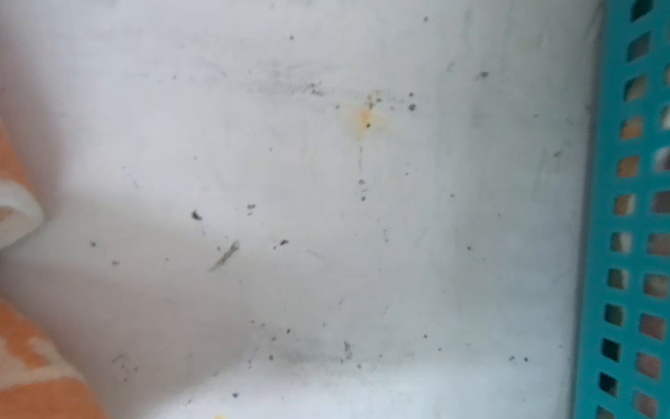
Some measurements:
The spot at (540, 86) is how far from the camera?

5.8 in

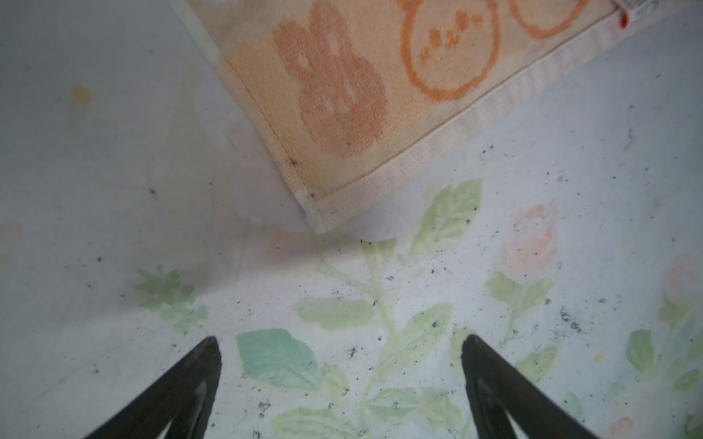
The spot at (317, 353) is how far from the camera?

5.4 in

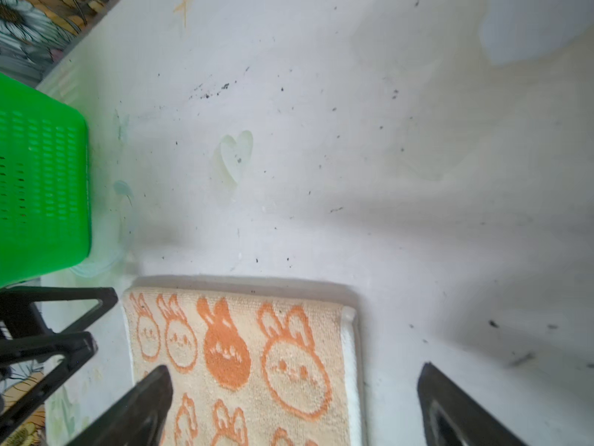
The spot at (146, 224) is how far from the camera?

10.0 in

